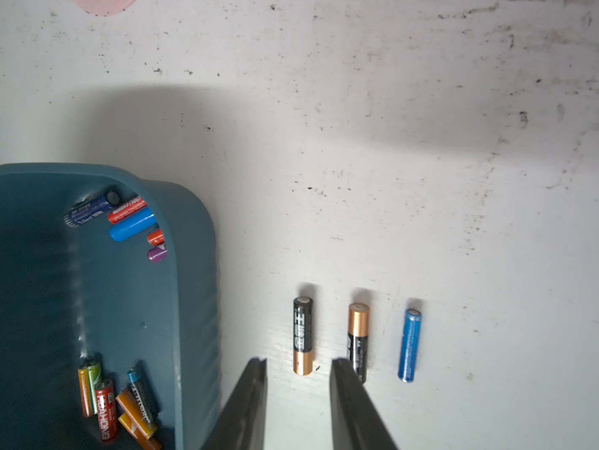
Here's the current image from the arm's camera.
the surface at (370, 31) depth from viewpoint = 0.174 m.
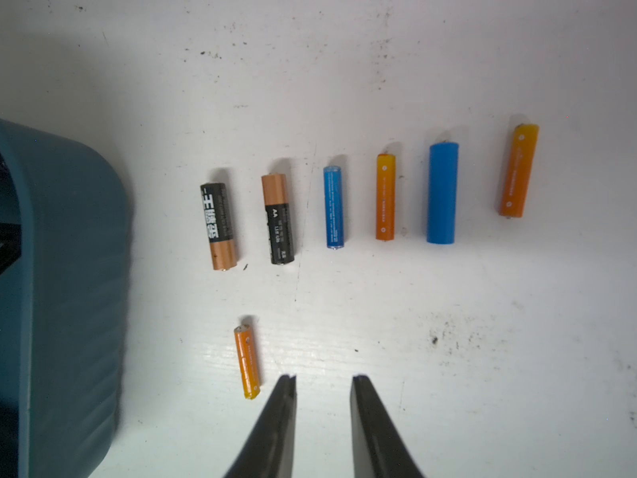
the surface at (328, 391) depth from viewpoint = 0.174 m.
